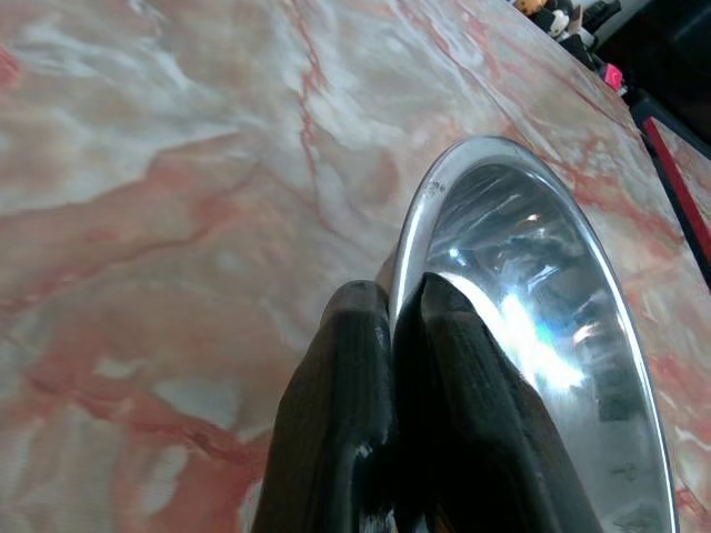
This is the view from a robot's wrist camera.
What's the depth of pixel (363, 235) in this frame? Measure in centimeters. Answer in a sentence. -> The z-distance from the camera to pixel (363, 235) is 27.0 cm.
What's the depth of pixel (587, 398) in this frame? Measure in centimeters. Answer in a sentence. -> The z-distance from the camera to pixel (587, 398) is 20.5 cm.
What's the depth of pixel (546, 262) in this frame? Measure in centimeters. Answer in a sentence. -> The z-distance from the camera to pixel (546, 262) is 19.6 cm.
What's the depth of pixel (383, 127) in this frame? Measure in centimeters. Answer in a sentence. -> The z-distance from the camera to pixel (383, 127) is 34.3 cm.
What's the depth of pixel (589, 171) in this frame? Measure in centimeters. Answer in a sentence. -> The z-distance from the camera to pixel (589, 171) is 54.4 cm.
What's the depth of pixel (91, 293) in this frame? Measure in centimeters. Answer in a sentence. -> The z-distance from the camera to pixel (91, 293) is 17.2 cm.
